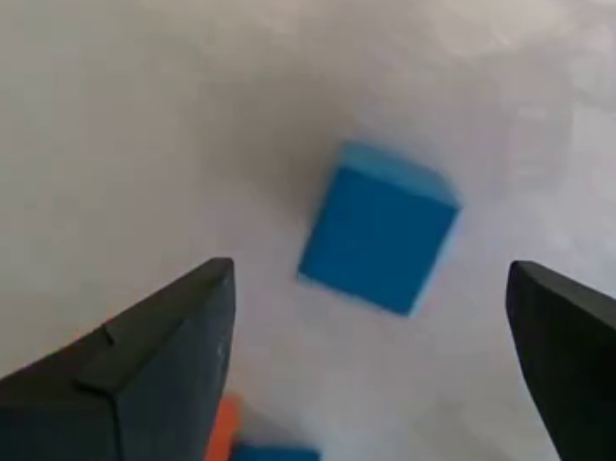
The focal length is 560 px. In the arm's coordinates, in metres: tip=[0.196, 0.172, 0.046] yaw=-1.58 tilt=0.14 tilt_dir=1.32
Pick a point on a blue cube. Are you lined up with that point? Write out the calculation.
Blue cube: pixel (376, 228)
Going straight down, the gripper lands at: (381, 215)
Error right in the picture ~ -0.001 m
Error up in the picture ~ -0.003 m
Picture right, in the arm's axes = (cos(yaw), sin(yaw)) = (cos(-1.58), sin(-1.58)) = (-0.009, -1.000)
Picture up, in the arm's axes = (-sin(yaw), cos(yaw)) = (1.000, -0.009)
Move = error right * picture right + error up * picture up = -0.001 * (-0.009, -1.000) + (-0.003) * (1.000, -0.009) = (-0.003, 0.001) m
Target = tip + move = (0.196, 0.172) + (-0.003, 0.001) = (0.193, 0.173) m
Length of the move = sqrt((-0.003)**2 + 0.001**2) = 0.003 m
Lined up (within 0.02 m)? 0.003 < 0.02, so yes
